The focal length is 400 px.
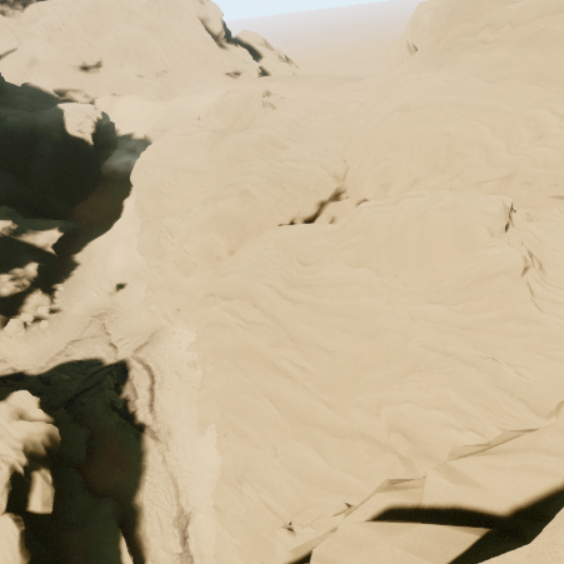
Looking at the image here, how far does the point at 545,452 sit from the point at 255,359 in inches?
594

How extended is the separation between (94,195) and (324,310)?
159 ft

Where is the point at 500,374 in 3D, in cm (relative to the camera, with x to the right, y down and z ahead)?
(698, 293, 1342)

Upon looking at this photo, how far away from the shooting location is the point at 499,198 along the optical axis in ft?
58.5

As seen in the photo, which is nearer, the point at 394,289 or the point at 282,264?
the point at 394,289

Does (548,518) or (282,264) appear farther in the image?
(282,264)

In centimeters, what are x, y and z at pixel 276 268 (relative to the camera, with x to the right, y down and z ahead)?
(-35, -85, 2300)

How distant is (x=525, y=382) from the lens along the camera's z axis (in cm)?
1320

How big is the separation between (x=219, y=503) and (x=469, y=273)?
1736 centimetres

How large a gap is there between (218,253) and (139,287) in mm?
15865

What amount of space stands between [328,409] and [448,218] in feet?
32.8

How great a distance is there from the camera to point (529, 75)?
863 inches

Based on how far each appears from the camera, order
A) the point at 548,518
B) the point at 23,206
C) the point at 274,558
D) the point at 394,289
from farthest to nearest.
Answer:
the point at 23,206, the point at 394,289, the point at 274,558, the point at 548,518

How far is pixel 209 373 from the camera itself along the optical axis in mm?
25321

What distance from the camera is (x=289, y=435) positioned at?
19.8 metres

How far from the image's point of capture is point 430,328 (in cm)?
1649

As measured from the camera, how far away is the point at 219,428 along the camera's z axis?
81.7 ft

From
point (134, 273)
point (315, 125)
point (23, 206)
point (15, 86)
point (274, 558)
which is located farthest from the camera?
point (15, 86)

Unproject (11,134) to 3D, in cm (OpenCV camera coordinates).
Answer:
(-3773, -2066, 5287)

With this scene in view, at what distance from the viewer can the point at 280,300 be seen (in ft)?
71.5

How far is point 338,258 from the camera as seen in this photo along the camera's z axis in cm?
2167

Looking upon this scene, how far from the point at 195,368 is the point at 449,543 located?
89.3 ft

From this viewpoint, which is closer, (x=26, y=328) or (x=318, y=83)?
(x=26, y=328)
